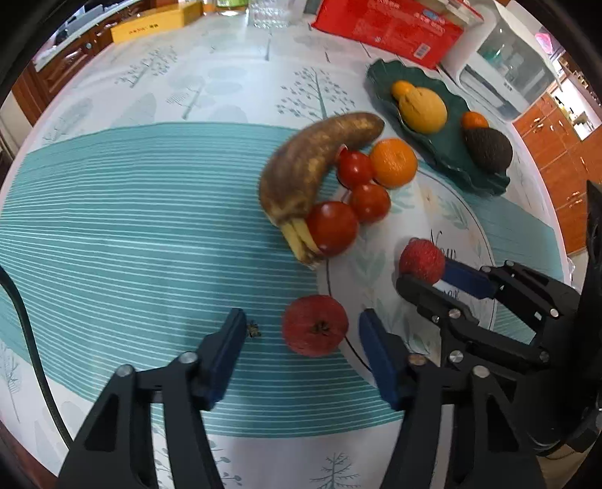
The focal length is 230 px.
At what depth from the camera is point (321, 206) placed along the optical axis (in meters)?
0.130

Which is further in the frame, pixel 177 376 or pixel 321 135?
pixel 321 135

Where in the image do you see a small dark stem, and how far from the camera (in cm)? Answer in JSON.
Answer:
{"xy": [254, 331], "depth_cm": 12.6}

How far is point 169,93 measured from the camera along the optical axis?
16.6 cm

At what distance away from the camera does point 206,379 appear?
0.216 ft

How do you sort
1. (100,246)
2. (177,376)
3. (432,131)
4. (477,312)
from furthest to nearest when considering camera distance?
(432,131), (477,312), (100,246), (177,376)

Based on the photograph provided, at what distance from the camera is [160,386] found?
0.198ft

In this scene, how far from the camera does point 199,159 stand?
15.1 cm

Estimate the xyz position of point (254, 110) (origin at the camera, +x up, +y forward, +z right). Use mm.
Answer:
(129, 175, -40)

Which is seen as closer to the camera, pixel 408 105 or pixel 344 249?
pixel 344 249

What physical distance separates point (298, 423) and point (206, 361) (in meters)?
0.084

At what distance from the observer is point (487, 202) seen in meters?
0.213

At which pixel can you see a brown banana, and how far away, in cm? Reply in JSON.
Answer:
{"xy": [309, 166], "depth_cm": 12.4}

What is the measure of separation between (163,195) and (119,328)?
0.095m

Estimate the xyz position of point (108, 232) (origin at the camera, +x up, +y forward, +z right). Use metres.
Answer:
(0.016, 0.122, -0.135)

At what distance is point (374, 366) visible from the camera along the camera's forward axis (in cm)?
9.0

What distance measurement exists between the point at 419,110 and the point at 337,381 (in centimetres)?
24.3

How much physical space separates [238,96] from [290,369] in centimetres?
23.1

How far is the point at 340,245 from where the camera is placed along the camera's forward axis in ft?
0.433

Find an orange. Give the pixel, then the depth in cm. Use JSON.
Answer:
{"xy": [393, 162], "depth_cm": 14.9}
